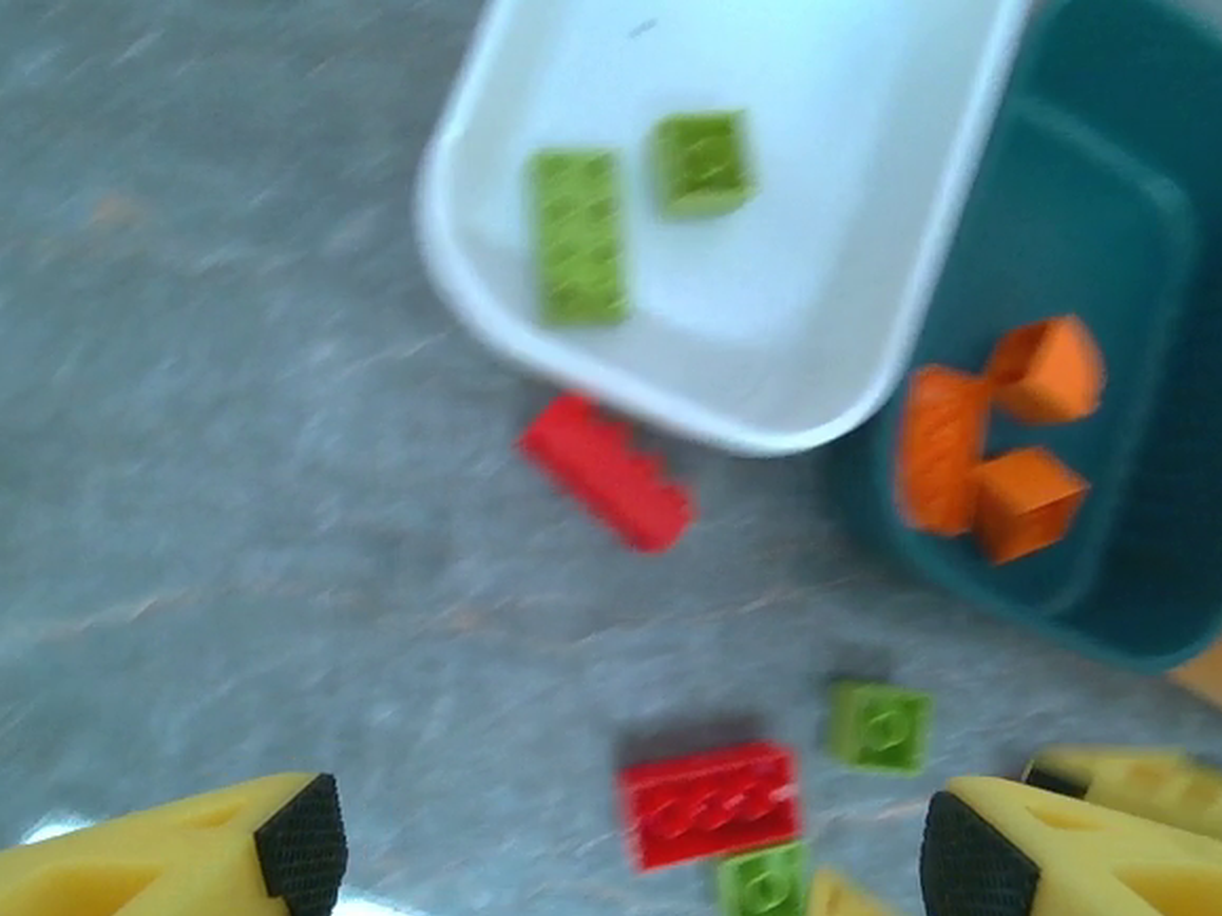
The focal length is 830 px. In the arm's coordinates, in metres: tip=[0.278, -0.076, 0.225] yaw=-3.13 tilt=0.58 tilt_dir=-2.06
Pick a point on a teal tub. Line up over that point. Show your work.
Teal tub: at (1140, 317)
Spot straight below the gripper: (462, 634)
Error right in the picture ≈ 0.309 m
Error up in the picture ≈ 0.133 m
Picture right, in the arm's axes = (cos(yaw), sin(yaw)) = (cos(-3.13), sin(-3.13)) = (-1.000, -0.012)
Picture up, in the arm's axes = (-sin(yaw), cos(yaw)) = (0.012, -1.000)
Move = error right × picture right + error up × picture up = 0.309 × (-1.000, -0.012) + 0.133 × (0.012, -1.000) = (-0.307, -0.137) m
Target = tip + move = (0.278, -0.076) + (-0.307, -0.137) = (-0.029, -0.213) m
Distance to move = √((-0.307)² + (-0.137)²) = 0.336 m
Lined up to begin with (within 0.02 m)? 0.336 ≥ 0.02, so no
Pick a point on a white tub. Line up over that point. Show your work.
White tub: at (803, 317)
Spot straight below the gripper: (462, 634)
Error right in the picture ≈ 0.135 m
Error up in the picture ≈ 0.122 m
Picture right, in the arm's axes = (cos(yaw), sin(yaw)) = (cos(-3.13), sin(-3.13)) = (-1.000, -0.012)
Picture up, in the arm's axes = (-sin(yaw), cos(yaw)) = (0.012, -1.000)
Move = error right × picture right + error up × picture up = 0.135 × (-1.000, -0.012) + 0.122 × (0.012, -1.000) = (-0.134, -0.124) m
Target = tip + move = (0.278, -0.076) + (-0.134, -0.124) = (0.144, -0.200) m
Distance to move = √((-0.134)² + (-0.124)²) = 0.183 m
Lined up to begin with (within 0.02 m)? 0.183 ≥ 0.02, so no
